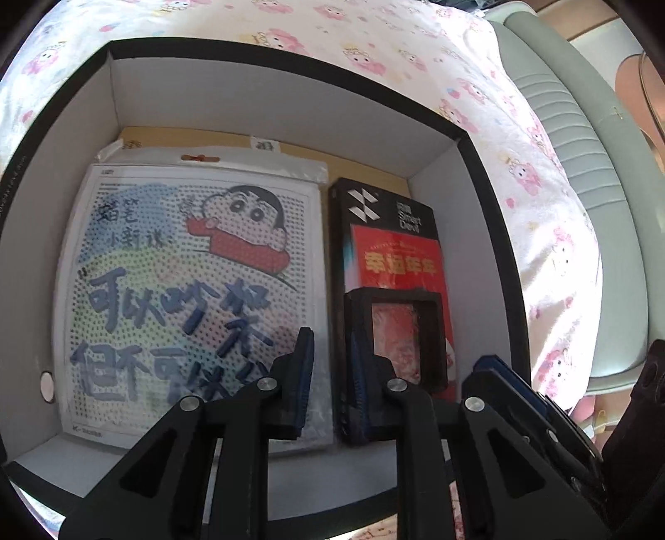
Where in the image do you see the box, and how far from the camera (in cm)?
(270,100), 14.9 cm

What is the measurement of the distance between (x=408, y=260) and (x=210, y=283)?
0.137 meters

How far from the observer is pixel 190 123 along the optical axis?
0.507 ft

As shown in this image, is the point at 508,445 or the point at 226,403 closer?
the point at 508,445

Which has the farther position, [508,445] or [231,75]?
[231,75]

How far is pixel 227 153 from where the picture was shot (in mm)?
157

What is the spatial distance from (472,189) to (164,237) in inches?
8.58

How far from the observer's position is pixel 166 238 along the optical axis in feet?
0.413

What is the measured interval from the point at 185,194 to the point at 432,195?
0.659 feet

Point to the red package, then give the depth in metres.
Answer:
(399, 258), 0.181 metres

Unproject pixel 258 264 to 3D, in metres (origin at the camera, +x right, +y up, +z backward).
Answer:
(-0.042, 0.004, -0.143)

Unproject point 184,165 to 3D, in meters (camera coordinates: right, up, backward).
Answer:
(-0.095, 0.069, -0.136)

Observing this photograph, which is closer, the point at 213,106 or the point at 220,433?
the point at 220,433

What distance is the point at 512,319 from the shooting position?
0.135 meters

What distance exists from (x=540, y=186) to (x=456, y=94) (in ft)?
0.813

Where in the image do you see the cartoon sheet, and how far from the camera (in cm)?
(187, 270), 12.8 cm

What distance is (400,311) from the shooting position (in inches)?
6.27

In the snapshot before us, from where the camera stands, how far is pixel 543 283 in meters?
0.283

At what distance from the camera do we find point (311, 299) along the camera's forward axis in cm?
15.3

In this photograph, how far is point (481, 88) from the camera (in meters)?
0.415
